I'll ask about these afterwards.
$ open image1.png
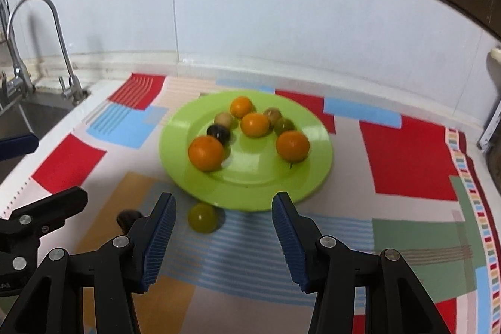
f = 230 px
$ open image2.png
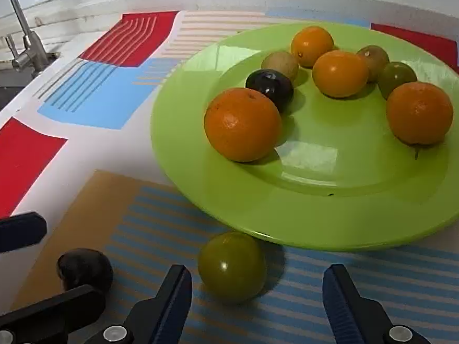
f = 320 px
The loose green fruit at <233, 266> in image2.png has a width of 2.7 centimeters.
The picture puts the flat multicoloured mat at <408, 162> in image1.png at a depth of 26.2 centimeters.
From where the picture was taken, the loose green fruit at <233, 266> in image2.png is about 11.9 centimeters away.
